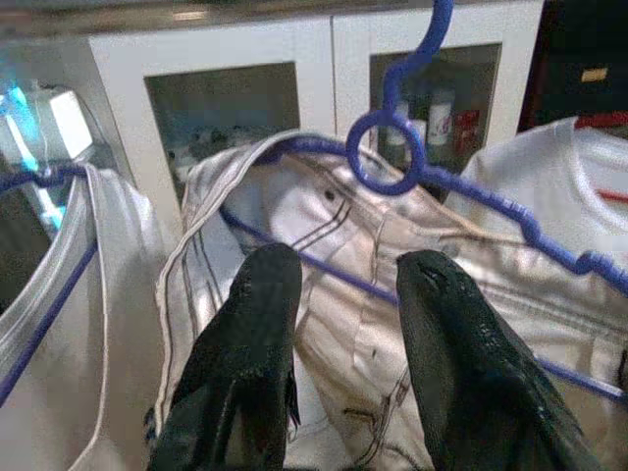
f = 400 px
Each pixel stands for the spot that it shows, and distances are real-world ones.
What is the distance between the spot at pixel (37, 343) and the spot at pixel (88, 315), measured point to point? 1.4 inches
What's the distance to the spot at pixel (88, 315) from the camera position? 11.1 inches
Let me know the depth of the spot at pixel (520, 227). 7.0 inches
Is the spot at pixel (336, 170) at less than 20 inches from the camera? Yes
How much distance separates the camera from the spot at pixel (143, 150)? 26.2 inches
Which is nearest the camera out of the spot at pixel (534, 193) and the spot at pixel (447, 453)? The spot at pixel (447, 453)
